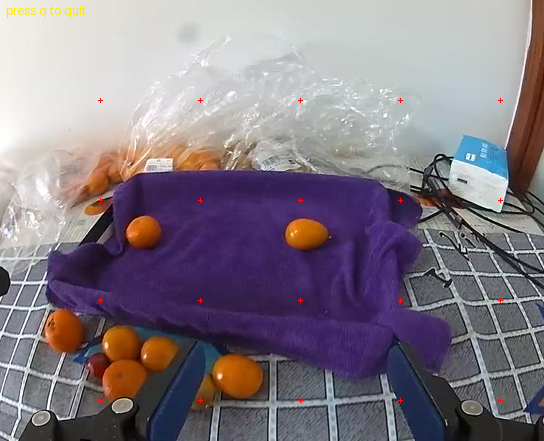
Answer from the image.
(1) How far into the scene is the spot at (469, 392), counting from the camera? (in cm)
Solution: 16.7 centimetres or so.
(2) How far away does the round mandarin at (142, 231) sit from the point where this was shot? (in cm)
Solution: It's roughly 31.4 centimetres from the lens.
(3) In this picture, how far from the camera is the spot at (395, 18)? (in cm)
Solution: It's 36.8 centimetres away.
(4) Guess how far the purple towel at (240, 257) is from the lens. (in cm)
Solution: The purple towel at (240, 257) sits about 30.4 centimetres away.
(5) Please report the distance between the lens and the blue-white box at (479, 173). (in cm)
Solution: Approximately 34.2 centimetres.
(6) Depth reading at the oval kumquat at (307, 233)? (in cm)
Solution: Looks like 29.2 centimetres.
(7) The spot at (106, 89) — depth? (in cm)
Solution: The camera is 45.3 centimetres from the spot at (106, 89).
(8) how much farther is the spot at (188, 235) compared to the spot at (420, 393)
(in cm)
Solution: Just about 27.1 centimetres.
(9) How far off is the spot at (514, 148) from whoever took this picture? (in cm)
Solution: Roughly 43.7 centimetres from the viewpoint.
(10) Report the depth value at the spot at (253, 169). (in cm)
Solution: About 40.2 centimetres.
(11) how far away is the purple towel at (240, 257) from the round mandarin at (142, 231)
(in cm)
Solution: Looks like 11.4 centimetres.
